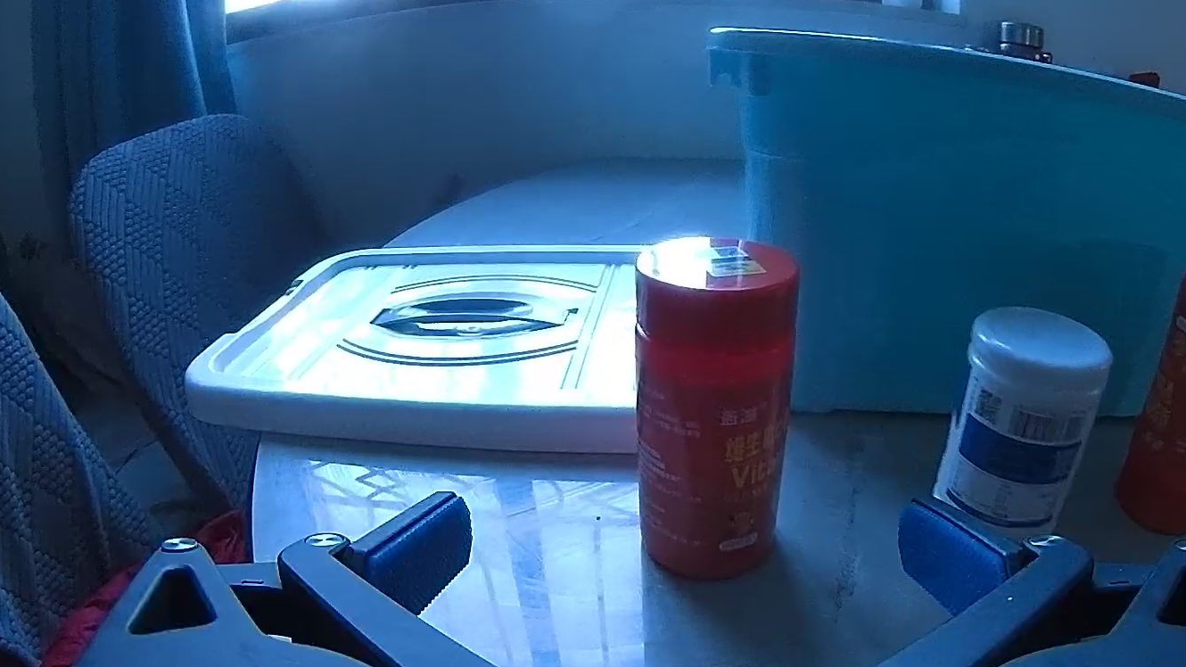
Euclidean the grey chair at (181, 241)–the teal storage bin at (992, 223)	82 centimetres
width across the red bottle at (712, 410)	5 centimetres
the white bottle at (1024, 415) to the red bottle at (712, 410) straight line	9 centimetres
